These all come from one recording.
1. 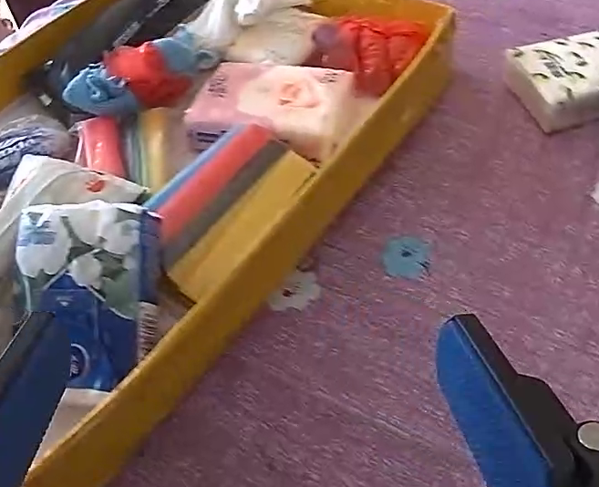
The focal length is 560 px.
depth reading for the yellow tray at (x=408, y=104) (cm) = 26.3
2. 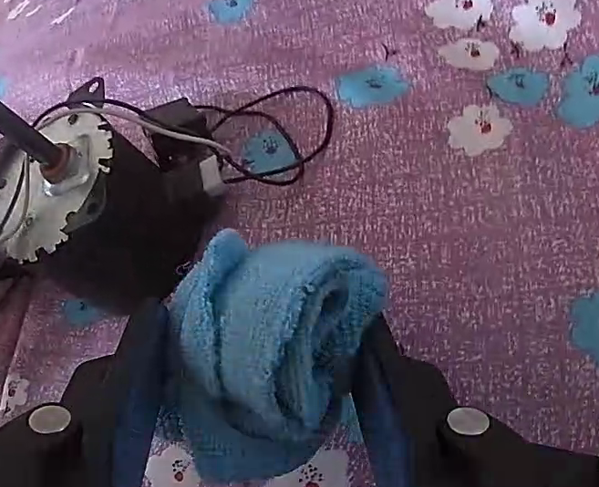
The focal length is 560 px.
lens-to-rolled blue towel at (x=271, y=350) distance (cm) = 9.5
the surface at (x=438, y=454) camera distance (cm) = 7.6
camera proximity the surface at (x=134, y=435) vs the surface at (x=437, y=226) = surface at (x=134, y=435)
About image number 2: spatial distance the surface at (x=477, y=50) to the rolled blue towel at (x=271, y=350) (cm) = 14.0
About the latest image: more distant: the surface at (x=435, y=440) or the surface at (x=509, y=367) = surface at (x=509, y=367)
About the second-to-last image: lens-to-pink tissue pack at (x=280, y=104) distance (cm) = 26.9
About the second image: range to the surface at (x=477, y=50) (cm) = 18.3
